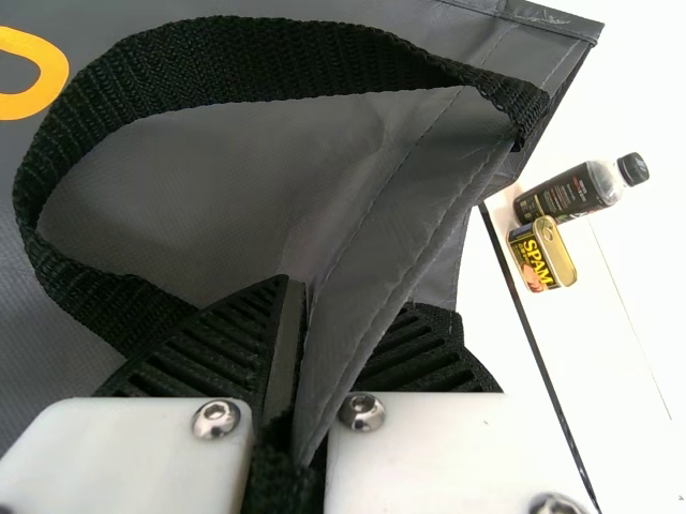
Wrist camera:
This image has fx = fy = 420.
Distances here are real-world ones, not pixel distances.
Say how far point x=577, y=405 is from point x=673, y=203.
0.369 metres.

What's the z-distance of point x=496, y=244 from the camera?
0.573 metres.

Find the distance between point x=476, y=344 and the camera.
0.490 metres.

